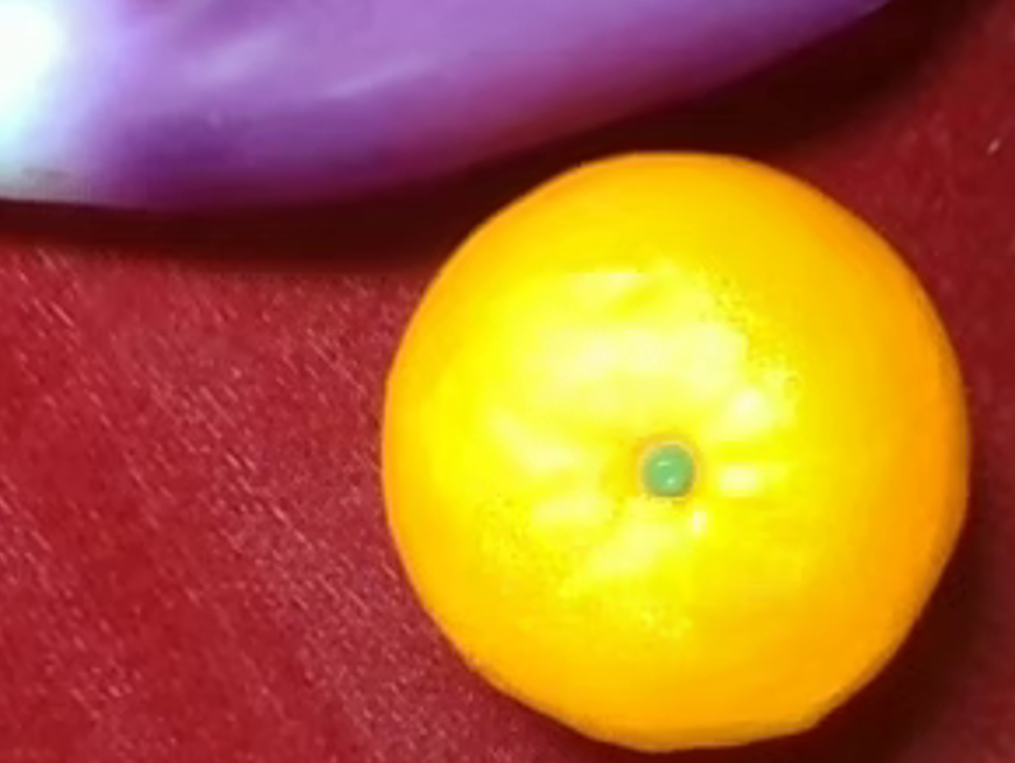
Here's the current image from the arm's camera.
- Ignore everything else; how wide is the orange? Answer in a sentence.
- That'd be about 7 centimetres.
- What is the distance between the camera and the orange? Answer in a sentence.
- It's 24 centimetres away.
